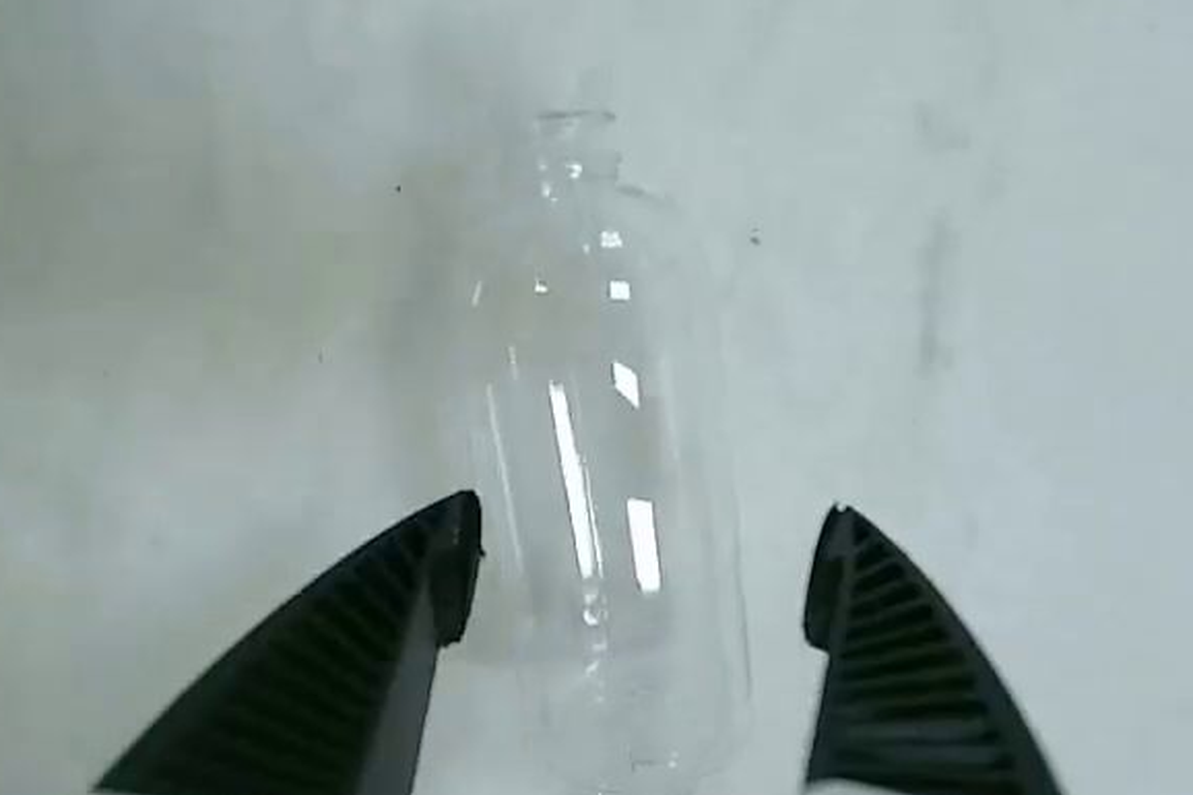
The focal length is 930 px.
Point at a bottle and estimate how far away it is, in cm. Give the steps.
Position in the image: (589, 345)
Opposite edges: (480, 469), (724, 446)
Size in pixels = √((724 - 480)² + (469 - 446)²) = 245 px
Physical size ≈ 4.8 cm
Distance from the camera = focal length · physical size / size in pixels = 930 · 4.8 / 245 = 18.2 cm
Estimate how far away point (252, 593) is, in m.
0.177
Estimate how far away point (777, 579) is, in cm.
18.9
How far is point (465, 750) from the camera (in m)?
0.190
